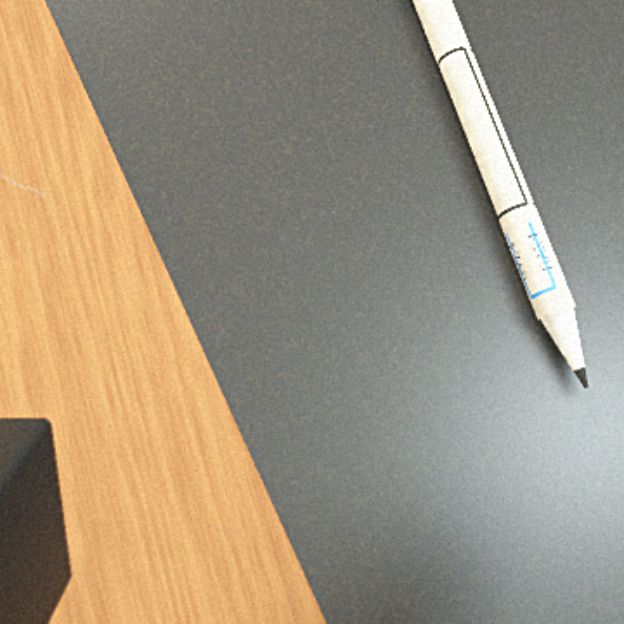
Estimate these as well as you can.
Check: the pen seen at x=493, y=155 lies to the left of the end effector? -> No.
Depth estimate for the pen seen at x=493, y=155, please. A rough figure will do. Tell me briefly. -> 18 centimeters from the camera.
Estimate the distance from the camera to the spot at pixel x=567, y=264. A rough figure will do. Tell me briefly. -> Estimated at 18 centimeters.
How far is the spot at pixel x=565, y=616 in front of your fingers, counting only the direction they point? A rough figure will do. Tell me briefly. -> 4 centimeters or so.
